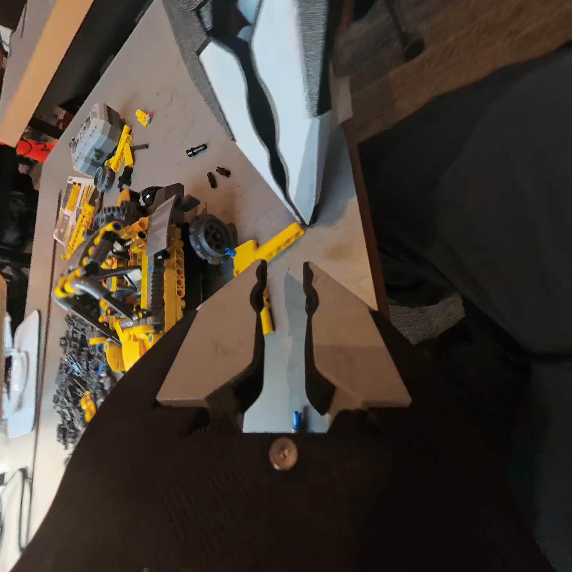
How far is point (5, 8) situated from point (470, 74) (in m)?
1.220

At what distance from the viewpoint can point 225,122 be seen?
5.53 inches

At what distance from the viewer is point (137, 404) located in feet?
0.205

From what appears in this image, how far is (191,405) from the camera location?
0.207 feet

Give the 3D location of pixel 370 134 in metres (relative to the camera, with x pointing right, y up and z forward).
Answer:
(0.305, 0.545, 0.865)

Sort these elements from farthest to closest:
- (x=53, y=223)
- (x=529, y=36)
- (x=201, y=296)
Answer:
1. (x=529, y=36)
2. (x=53, y=223)
3. (x=201, y=296)

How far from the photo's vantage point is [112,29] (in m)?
0.417

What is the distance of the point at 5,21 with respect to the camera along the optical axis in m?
0.566

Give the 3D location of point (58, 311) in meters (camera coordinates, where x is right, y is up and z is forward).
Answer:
(-0.402, -0.045, 0.424)

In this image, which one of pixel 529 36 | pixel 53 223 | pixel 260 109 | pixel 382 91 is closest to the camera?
pixel 260 109

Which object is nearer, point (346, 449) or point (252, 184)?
point (346, 449)

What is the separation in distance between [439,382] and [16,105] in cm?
81.3

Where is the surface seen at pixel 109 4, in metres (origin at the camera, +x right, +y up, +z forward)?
(-0.277, 0.443, 0.377)

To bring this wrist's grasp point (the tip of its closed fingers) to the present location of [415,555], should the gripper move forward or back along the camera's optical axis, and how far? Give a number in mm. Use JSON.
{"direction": "back", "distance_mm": 114}

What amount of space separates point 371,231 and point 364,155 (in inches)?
6.17

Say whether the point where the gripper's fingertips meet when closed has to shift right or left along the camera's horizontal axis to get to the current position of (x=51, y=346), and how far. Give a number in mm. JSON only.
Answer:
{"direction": "left", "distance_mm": 414}

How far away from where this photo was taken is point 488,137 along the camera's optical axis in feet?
0.632

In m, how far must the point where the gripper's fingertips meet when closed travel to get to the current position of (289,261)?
0.020

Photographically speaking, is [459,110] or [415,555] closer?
[415,555]

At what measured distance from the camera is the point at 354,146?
0.542 ft

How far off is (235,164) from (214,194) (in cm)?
3.4

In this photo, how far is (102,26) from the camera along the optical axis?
40.6 cm

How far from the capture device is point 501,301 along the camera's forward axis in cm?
19.9

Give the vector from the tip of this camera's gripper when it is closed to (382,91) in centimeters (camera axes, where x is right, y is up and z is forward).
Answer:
(34.7, 68.1, 70.6)

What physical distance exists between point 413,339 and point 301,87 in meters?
0.754

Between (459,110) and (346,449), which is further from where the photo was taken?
(459,110)

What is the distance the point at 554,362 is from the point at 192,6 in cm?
30.9
